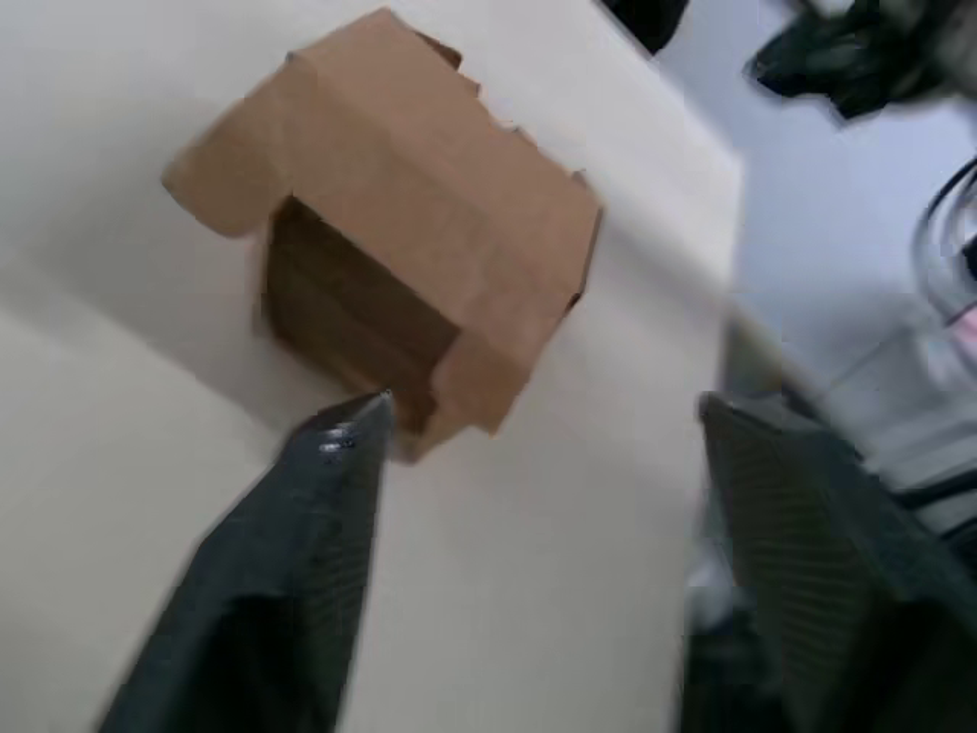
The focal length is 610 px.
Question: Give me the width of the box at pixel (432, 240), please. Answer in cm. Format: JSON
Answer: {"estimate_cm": 10.1}

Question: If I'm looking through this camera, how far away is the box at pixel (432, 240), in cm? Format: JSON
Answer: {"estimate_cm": 15.9}

